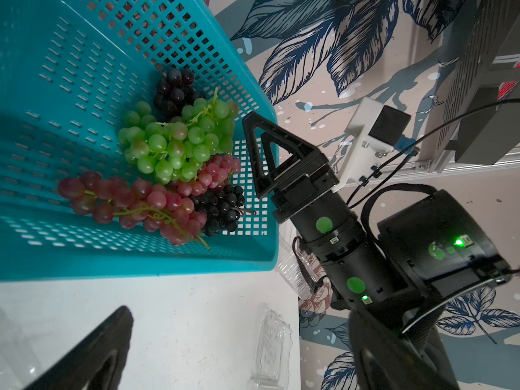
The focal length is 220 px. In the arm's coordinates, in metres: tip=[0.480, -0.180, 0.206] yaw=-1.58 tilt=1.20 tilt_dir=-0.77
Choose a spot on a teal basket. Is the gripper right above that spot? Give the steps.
Teal basket: pixel (41, 69)
Where the gripper would land: (48, 287)
Error right in the picture ~ -0.040 m
Error up in the picture ~ 0.174 m
Picture right, in the arm's axes = (cos(yaw), sin(yaw)) = (cos(-1.58), sin(-1.58)) = (-0.009, -1.000)
Picture up, in the arm's axes = (-sin(yaw), cos(yaw)) = (1.000, -0.009)
Move = error right * picture right + error up * picture up = -0.040 * (-0.009, -1.000) + 0.174 * (1.000, -0.009) = (0.174, 0.038) m
Goal = tip + move = (0.480, -0.180) + (0.174, 0.038) = (0.654, -0.142) m
Distance to move = sqrt(0.174**2 + 0.038**2) = 0.178 m
Lined up (within 0.02 m)? 0.178 >= 0.02, so no
